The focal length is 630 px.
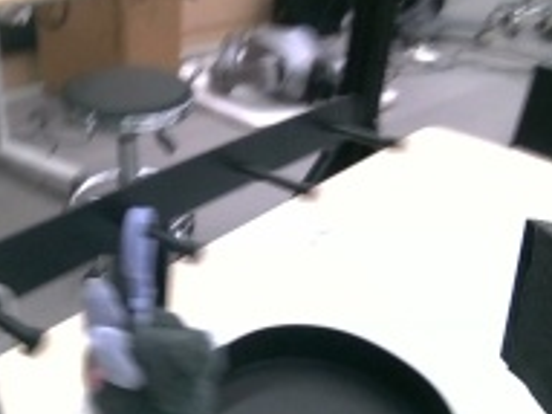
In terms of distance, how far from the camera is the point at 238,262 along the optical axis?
1.840ft

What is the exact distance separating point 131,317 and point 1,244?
6.8 cm

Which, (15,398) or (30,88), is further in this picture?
(30,88)

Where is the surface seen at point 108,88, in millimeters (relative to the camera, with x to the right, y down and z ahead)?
(-383, -270, 1389)

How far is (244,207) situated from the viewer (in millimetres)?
1907

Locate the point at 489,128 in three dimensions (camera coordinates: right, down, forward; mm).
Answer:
(801, -299, 2572)

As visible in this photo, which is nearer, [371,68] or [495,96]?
[371,68]

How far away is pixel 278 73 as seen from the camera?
245.3 cm

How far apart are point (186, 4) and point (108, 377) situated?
2.997 m

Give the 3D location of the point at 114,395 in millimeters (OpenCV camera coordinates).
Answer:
(-65, 76, 244)

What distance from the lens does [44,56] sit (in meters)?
2.404

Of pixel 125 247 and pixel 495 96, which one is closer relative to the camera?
pixel 125 247

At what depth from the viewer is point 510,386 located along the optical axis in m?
0.446

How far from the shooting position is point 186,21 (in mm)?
3070

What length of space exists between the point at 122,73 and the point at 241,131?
0.911 m

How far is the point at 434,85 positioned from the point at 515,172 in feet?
7.655

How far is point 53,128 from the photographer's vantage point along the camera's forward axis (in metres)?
2.257

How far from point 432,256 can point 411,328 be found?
0.106m

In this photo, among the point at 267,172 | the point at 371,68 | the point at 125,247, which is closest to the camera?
the point at 125,247

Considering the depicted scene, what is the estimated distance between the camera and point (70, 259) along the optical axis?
0.221 m

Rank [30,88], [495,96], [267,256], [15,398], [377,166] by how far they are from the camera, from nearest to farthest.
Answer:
[15,398], [267,256], [377,166], [30,88], [495,96]

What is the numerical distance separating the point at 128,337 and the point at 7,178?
1.850 m

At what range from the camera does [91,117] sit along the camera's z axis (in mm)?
1310
